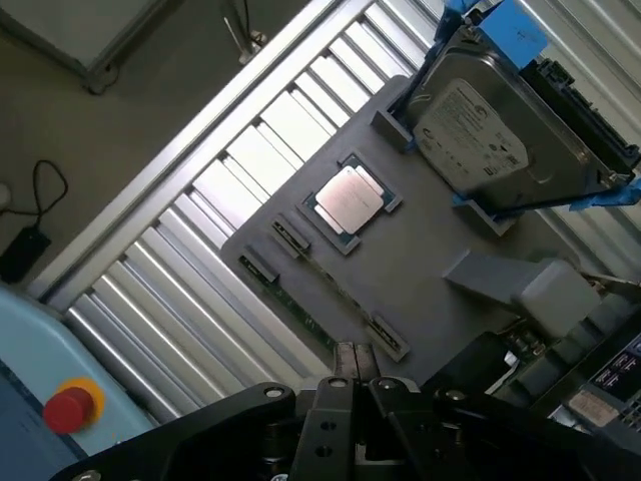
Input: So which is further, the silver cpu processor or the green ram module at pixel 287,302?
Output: The green ram module.
